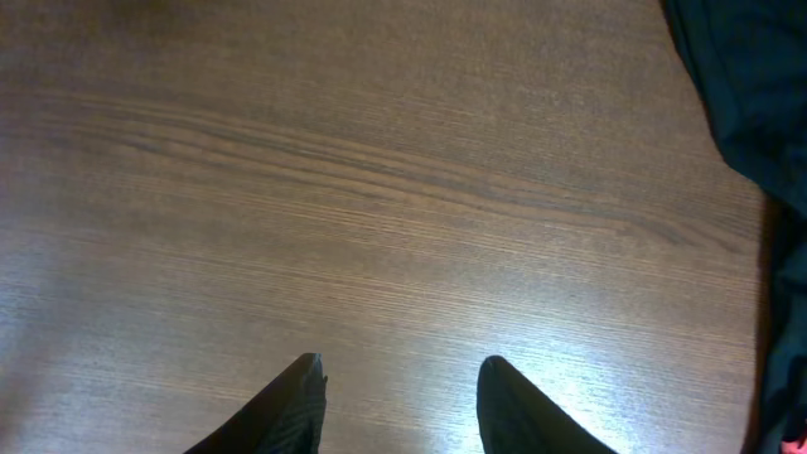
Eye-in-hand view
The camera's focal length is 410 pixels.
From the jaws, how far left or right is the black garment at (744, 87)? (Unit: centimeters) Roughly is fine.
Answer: 26 to the right
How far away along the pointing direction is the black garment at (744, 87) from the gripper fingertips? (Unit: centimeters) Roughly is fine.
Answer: 25
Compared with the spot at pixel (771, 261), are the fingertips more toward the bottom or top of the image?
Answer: bottom
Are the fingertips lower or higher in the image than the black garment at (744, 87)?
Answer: lower
